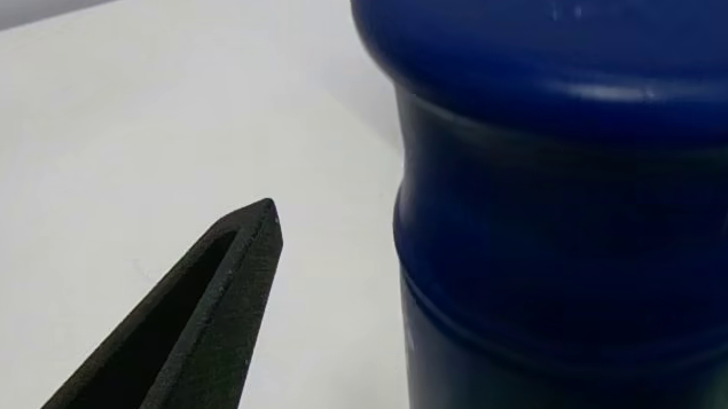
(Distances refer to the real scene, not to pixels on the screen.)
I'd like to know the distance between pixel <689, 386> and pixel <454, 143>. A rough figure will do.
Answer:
4 centimeters
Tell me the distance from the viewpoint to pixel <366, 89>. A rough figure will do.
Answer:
41 centimeters
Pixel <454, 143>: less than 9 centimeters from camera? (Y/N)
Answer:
Y
